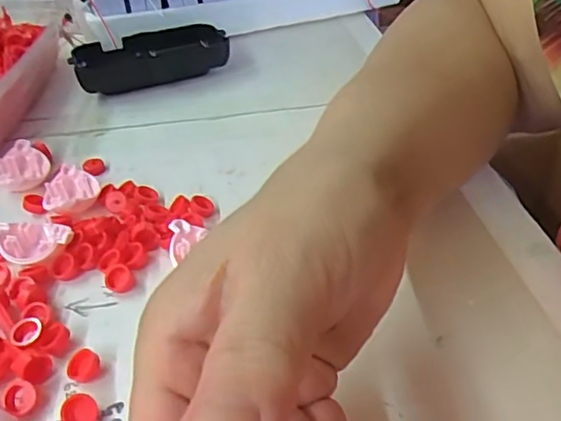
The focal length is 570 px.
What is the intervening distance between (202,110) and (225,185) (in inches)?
3.51

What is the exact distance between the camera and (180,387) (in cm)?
14.6

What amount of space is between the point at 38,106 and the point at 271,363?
34.2 cm

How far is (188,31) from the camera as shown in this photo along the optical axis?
44.6cm

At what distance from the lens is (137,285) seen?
26.1 cm

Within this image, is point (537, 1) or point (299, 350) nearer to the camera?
point (299, 350)

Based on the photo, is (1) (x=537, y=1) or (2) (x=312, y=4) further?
(2) (x=312, y=4)

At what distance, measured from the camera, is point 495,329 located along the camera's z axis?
235mm

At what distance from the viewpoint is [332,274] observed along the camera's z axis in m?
0.142

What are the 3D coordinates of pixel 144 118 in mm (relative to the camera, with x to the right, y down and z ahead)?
(-91, -62, 386)

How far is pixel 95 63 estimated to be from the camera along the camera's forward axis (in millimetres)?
423

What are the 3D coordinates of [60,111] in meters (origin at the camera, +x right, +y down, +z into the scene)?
(-0.152, -0.068, 0.395)

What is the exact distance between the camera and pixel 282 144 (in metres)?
0.357

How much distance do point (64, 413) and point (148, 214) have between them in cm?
11.3

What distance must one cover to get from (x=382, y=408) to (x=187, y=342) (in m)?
0.092

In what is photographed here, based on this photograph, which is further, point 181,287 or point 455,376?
point 455,376

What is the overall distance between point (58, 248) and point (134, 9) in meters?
0.250

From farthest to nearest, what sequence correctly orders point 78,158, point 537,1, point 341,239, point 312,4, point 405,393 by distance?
point 312,4, point 78,158, point 537,1, point 405,393, point 341,239

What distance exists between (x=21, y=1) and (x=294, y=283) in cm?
43.0

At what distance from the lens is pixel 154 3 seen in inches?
17.54

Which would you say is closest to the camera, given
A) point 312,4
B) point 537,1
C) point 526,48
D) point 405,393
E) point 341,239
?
point 341,239

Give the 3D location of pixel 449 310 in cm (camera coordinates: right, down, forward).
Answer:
(7.1, 4.2, 24.0)

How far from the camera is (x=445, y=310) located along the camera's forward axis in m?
0.239
